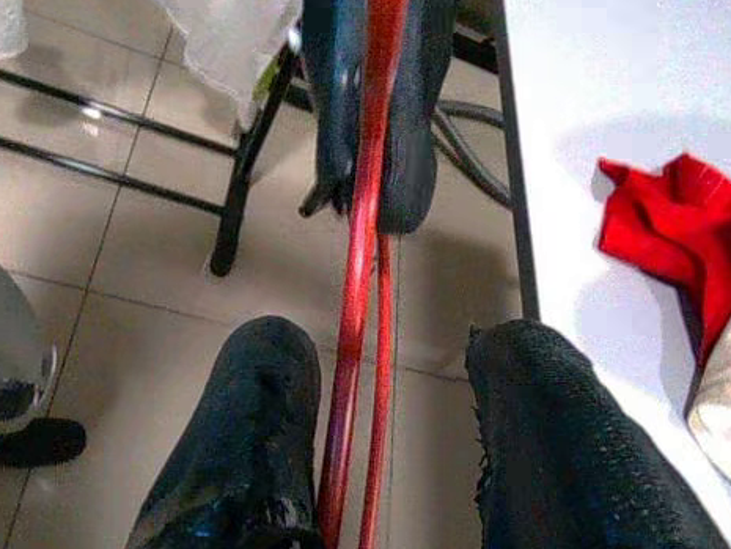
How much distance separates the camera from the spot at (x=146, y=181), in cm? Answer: 111.1
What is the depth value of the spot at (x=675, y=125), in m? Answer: 0.564
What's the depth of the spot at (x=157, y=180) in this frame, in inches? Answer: 44.3
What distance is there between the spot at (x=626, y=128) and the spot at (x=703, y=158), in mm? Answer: 86
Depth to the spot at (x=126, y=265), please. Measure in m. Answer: 1.014
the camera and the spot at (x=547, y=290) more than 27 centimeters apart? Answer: Yes.
